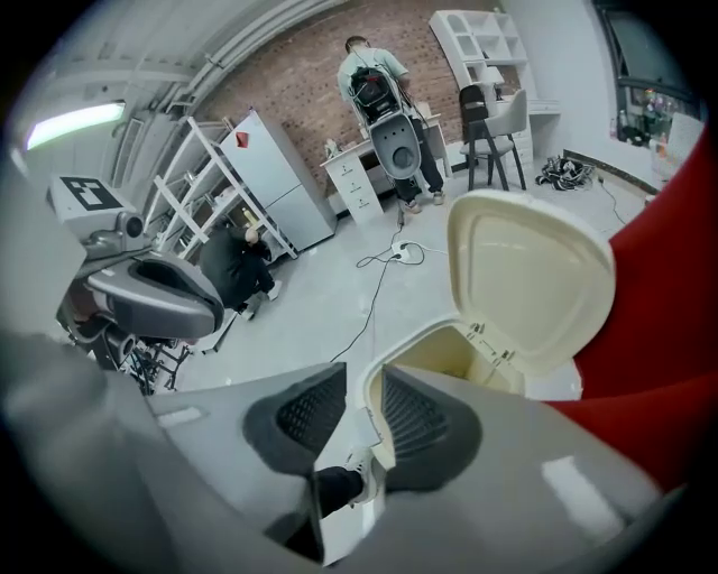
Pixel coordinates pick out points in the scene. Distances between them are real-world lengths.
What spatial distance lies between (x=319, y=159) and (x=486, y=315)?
7.796 ft

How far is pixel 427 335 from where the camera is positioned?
31.6 centimetres

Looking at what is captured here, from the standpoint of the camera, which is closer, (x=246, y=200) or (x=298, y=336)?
(x=298, y=336)

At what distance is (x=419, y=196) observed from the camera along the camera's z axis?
5.590 feet

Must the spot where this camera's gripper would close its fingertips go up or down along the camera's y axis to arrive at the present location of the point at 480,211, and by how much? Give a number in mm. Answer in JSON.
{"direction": "up", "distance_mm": 123}

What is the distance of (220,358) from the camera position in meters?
1.356

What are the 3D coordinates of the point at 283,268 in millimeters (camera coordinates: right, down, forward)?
(-995, -192, 2022)

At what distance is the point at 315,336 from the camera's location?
100.1cm

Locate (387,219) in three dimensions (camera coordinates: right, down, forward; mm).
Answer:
(255, -650, 1635)

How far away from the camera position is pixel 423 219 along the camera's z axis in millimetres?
1348

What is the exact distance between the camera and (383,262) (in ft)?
3.905

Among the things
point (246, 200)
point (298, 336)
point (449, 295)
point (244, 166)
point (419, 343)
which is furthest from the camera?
point (246, 200)

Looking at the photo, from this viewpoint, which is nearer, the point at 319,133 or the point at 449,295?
the point at 449,295

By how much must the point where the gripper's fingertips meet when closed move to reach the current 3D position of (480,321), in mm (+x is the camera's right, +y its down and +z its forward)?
(209, 11, 145)

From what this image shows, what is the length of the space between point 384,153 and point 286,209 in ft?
3.796

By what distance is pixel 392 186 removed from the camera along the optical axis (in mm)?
1999

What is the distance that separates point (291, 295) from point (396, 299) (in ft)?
3.300

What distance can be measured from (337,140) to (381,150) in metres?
1.038

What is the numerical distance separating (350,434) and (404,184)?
167.8cm

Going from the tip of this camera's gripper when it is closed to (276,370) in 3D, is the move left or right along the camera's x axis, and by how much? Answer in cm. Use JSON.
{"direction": "left", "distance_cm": 54.2}

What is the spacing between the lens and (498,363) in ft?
0.732

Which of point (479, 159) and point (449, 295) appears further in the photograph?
point (479, 159)

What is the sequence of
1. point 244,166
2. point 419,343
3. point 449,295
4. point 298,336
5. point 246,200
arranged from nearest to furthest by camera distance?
point 419,343, point 449,295, point 298,336, point 244,166, point 246,200

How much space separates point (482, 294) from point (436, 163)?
1963mm

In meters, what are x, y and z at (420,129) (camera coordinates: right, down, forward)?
(0.438, -1.170, 0.985)

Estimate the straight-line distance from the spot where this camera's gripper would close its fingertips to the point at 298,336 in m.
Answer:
1.088

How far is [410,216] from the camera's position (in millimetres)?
1474
